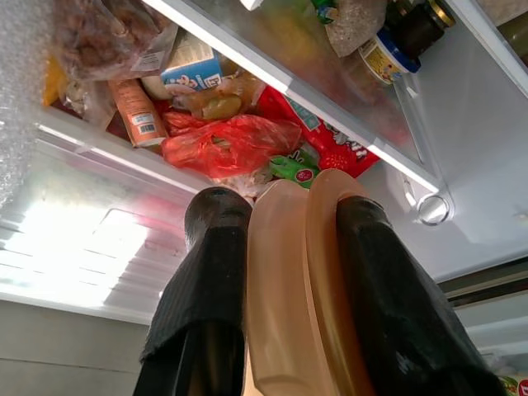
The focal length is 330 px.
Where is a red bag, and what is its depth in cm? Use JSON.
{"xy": [235, 146], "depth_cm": 44.6}
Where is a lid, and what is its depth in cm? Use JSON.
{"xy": [409, 63], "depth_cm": 53.2}
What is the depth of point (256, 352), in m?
0.064
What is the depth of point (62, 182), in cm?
47.0
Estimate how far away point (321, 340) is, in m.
0.062
